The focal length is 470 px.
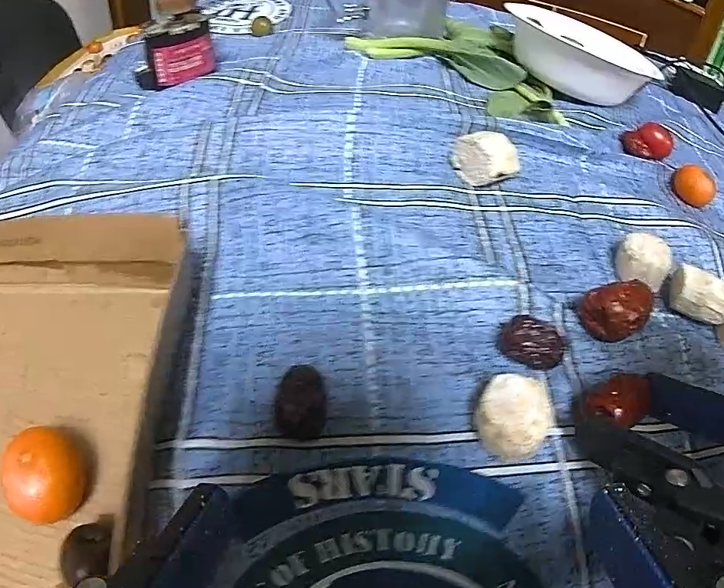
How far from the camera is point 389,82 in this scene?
347 millimetres

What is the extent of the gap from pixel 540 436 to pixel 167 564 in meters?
0.125

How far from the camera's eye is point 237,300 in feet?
0.667

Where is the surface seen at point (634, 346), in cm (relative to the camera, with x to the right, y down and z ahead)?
(12.7, 2.2, 19.3)

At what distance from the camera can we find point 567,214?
25.2 cm

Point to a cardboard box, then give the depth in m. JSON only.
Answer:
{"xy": [31, 315], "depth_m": 0.186}

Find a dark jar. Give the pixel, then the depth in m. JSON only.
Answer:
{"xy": [178, 50], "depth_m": 0.320}

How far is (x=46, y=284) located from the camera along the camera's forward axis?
198 mm

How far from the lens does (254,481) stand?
15.0 cm

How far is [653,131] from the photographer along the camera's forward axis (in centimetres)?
30.3

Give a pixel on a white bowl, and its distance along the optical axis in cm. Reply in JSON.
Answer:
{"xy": [583, 50], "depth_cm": 29.7}

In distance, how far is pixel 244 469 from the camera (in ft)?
0.500

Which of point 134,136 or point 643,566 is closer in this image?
point 643,566

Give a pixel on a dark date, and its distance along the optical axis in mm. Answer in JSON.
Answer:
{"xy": [86, 549], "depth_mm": 107}

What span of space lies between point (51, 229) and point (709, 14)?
3.623 ft

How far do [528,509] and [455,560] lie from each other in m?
0.033

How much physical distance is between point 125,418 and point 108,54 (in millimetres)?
1104

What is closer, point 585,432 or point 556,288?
point 585,432

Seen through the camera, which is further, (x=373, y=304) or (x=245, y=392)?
(x=373, y=304)

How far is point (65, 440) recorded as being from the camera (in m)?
0.133

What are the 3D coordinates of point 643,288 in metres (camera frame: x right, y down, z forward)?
(0.129, -0.006, 0.190)
